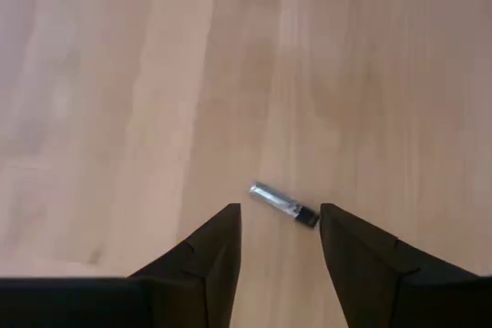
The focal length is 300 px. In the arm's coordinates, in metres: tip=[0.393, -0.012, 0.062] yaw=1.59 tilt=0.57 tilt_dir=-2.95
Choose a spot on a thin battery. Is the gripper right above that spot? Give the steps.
Thin battery: at (305, 215)
Going straight down, the gripper lands at: (288, 222)
Offset right in the picture ~ 0.010 m
Offset up in the picture ~ 0.004 m
Picture right, in the arm's axes = (cos(yaw), sin(yaw)) = (cos(1.59), sin(1.59)) = (-0.019, 1.000)
Picture up, in the arm's axes = (-sin(yaw), cos(yaw)) = (-1.000, -0.019)
Move = offset right * picture right + offset up * picture up = 0.010 * (-0.019, 1.000) + 0.004 * (-1.000, -0.019) = (-0.004, 0.010) m
Goal = tip + move = (0.393, -0.012) + (-0.004, 0.010) = (0.389, -0.002) m
Distance to move = sqrt((-0.004)**2 + 0.010**2) = 0.011 m
Lined up (within 0.02 m)? 0.011 < 0.02, so yes
